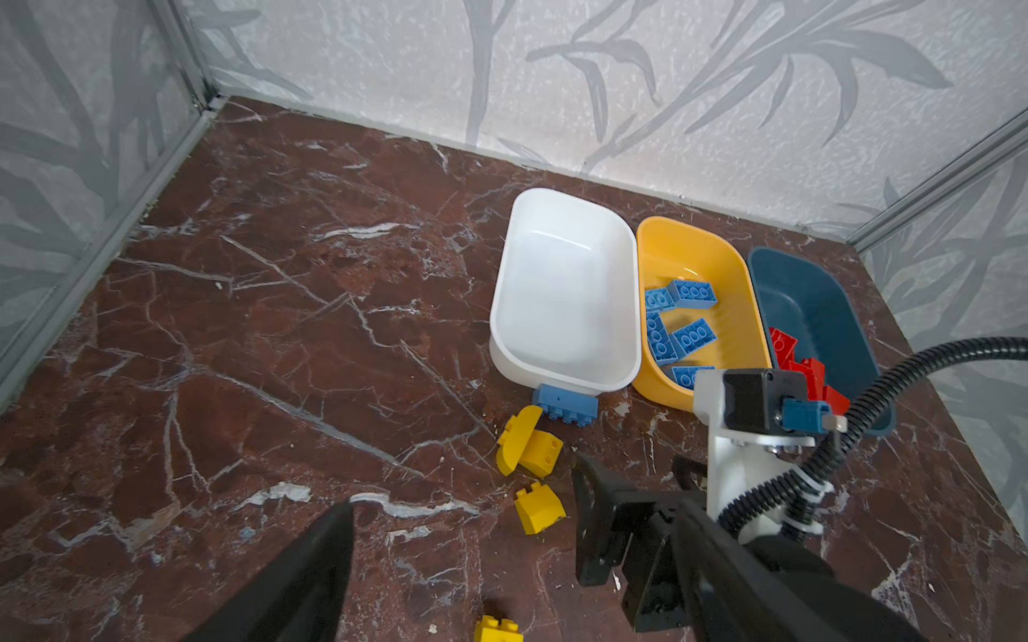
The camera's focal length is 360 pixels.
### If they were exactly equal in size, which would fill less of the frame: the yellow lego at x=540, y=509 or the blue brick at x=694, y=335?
The blue brick

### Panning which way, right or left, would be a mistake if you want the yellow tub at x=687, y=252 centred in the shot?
Left

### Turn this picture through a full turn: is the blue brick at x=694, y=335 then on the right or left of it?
Right

